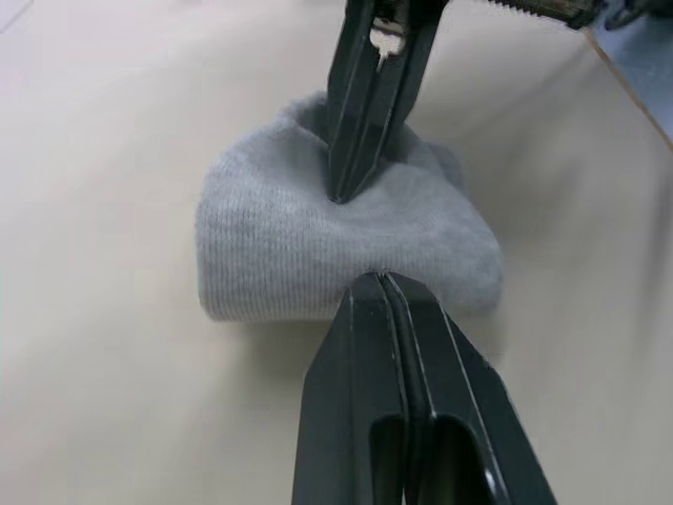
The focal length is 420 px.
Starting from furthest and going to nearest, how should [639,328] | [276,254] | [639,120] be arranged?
[639,120]
[639,328]
[276,254]

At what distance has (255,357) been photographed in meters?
0.122

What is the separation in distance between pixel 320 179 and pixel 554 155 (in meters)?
0.123

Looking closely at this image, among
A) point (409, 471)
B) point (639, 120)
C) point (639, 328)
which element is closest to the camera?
point (409, 471)

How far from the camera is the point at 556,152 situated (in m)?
0.189

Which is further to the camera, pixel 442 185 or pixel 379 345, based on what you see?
pixel 442 185

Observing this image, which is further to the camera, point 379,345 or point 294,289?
point 294,289

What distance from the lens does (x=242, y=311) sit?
9.9 cm

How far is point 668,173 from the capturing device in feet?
0.583

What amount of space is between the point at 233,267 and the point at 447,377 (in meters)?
0.053

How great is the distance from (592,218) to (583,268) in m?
0.028

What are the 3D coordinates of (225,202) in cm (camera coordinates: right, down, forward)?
(-2.5, -1.2, 9.6)

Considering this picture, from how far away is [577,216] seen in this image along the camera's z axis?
16.4cm

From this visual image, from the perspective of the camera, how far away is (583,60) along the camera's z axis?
0.237 metres

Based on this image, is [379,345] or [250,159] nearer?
[379,345]

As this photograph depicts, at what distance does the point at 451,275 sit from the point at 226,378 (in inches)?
2.74

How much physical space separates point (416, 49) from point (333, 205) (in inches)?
2.18

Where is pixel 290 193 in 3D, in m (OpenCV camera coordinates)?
(-0.012, -0.016, 0.109)

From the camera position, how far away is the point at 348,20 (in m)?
0.129

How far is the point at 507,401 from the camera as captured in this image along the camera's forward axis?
0.199 ft

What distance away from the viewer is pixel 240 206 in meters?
0.097

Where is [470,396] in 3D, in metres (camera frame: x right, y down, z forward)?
(0.020, 0.021, 0.060)

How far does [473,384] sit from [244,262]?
56 millimetres
